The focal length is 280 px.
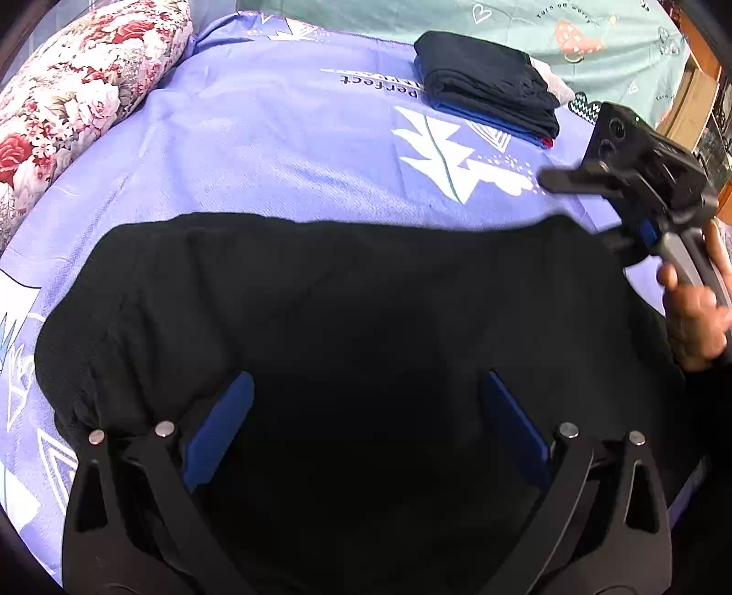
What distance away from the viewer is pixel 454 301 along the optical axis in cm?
14.5

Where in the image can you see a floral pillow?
(77,100)

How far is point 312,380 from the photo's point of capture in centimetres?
12.0

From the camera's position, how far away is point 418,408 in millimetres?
123

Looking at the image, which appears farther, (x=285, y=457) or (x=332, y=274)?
(x=332, y=274)

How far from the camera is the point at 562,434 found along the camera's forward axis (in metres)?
0.06

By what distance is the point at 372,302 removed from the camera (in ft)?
0.45

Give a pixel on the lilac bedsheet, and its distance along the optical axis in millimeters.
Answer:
(274, 151), 209 millimeters

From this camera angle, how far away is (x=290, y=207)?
0.592ft

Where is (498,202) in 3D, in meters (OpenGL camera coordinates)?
(0.125, 0.085, -0.236)

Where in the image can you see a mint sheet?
(549,32)

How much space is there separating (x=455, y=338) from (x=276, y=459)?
0.10 m

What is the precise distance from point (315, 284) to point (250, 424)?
73mm

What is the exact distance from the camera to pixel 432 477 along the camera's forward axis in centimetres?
11.0

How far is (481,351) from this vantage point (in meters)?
0.14

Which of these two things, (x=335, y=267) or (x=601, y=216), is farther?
(x=601, y=216)

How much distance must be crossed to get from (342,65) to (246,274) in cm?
37.0

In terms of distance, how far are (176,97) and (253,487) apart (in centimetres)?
41.8

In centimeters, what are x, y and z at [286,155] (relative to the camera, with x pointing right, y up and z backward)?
(-6.6, 11.3, -20.8)
